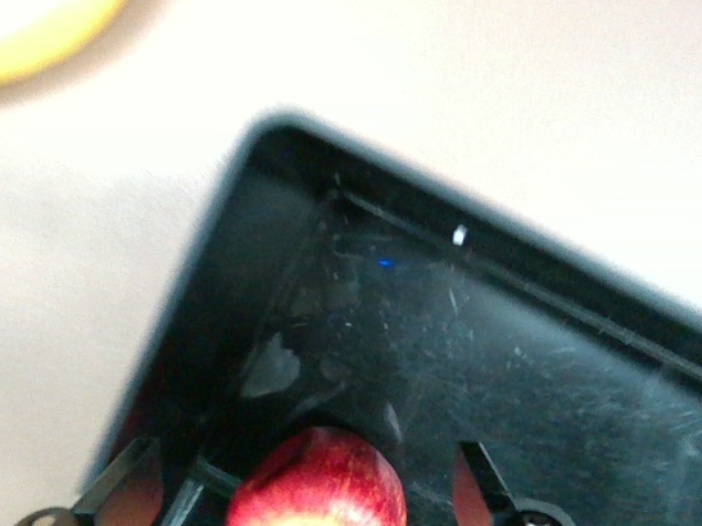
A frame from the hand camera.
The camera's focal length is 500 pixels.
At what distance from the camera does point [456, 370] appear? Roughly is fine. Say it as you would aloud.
two hundred twenty-eight millimetres
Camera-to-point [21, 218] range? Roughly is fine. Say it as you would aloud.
two hundred fifty millimetres
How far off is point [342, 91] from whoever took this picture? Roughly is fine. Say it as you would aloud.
two hundred thirty-one millimetres
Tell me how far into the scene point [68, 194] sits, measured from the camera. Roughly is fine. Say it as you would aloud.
two hundred forty-seven millimetres
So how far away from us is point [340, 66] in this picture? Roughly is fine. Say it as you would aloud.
two hundred thirty millimetres
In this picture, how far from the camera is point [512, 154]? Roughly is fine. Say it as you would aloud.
two hundred twenty-four millimetres
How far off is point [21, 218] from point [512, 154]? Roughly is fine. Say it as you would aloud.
two hundred forty-four millimetres
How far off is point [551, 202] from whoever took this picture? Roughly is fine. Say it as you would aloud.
two hundred twenty-three millimetres
